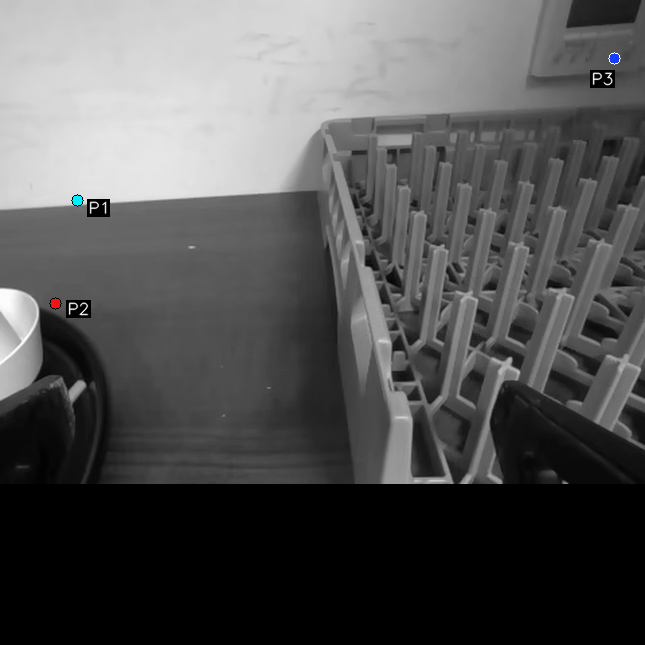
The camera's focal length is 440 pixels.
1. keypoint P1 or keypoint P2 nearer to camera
keypoint P2
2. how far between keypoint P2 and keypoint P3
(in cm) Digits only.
73.2
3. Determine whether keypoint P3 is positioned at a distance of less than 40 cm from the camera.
No
